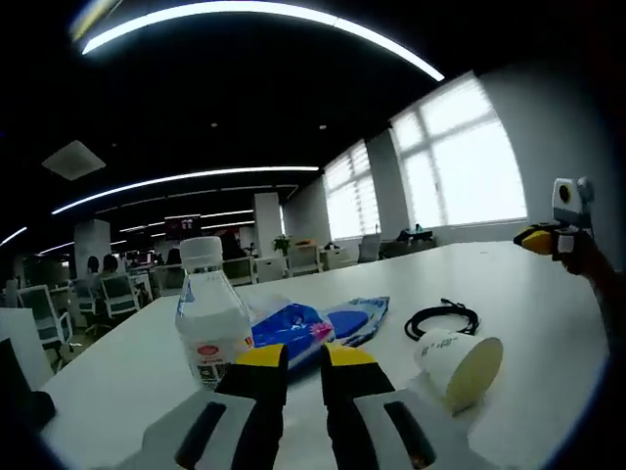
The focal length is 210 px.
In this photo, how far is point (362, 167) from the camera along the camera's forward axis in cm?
398.2

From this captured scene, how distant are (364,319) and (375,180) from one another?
3741 mm

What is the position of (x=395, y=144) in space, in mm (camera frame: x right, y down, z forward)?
(1481, -1790, 3052)

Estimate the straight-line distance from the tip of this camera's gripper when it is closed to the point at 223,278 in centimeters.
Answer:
6.6

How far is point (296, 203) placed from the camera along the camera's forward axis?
19.517ft

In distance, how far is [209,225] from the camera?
17.245 feet

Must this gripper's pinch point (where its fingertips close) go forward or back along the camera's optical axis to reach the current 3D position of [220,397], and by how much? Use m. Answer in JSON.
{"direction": "back", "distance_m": 0.070}

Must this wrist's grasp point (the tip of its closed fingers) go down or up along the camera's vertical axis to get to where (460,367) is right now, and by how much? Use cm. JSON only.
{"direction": "down", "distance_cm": 4.3}

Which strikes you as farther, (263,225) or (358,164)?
(263,225)

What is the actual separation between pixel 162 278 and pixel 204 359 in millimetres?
2737

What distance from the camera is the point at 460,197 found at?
215.8 cm

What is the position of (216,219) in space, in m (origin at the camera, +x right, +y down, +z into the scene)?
(-2.616, -0.776, 5.335)

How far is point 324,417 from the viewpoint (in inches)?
5.94

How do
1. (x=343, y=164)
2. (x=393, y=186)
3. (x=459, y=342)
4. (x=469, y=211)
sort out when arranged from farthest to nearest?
(x=343, y=164) → (x=393, y=186) → (x=469, y=211) → (x=459, y=342)

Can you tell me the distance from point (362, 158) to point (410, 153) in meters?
1.246

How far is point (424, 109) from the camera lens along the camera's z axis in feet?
7.624

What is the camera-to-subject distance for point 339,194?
190.24 inches

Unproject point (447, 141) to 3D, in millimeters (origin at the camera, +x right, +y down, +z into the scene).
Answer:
(1929, -1492, 2150)

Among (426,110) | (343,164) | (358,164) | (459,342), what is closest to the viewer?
(459,342)

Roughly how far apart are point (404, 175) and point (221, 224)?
4695 mm

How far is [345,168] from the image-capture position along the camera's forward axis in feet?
14.781

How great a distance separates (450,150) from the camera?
214.4 centimetres

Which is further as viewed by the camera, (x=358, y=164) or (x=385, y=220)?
(x=358, y=164)

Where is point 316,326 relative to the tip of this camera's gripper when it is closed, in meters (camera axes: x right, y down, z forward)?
(0.010, 0.051, 0.130)

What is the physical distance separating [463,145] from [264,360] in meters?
3.090

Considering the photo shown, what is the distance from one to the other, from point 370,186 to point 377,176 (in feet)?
0.946

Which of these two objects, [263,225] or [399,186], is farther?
[263,225]
